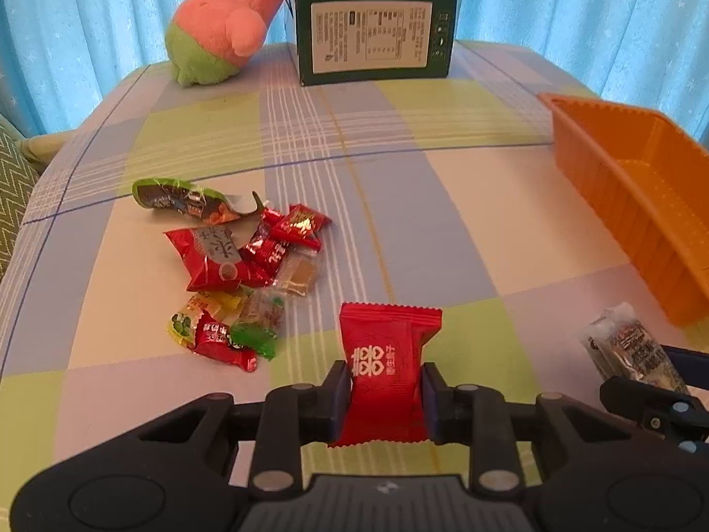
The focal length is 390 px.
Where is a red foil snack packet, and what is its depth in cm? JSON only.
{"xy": [384, 338], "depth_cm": 15.2}
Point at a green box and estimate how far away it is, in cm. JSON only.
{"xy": [364, 32], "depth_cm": 40.9}
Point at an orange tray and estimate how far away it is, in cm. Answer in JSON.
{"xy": [699, 240], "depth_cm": 31.2}
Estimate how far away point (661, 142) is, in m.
0.370
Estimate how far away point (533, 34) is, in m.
0.692
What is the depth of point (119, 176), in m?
0.313
